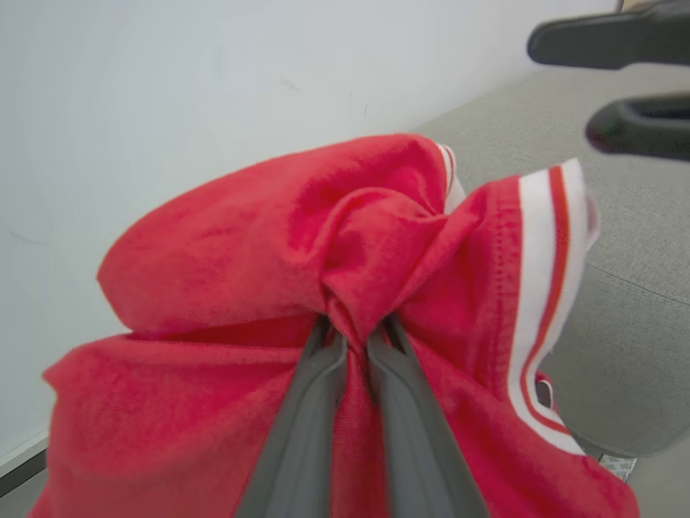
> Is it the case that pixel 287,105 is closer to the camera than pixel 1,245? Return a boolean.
false
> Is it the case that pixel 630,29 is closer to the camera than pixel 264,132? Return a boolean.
true
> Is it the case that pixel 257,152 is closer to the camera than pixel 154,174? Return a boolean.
false
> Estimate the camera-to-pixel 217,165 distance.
0.563 meters
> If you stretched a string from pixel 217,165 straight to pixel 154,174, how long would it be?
0.095 meters
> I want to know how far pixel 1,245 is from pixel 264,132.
0.389 meters
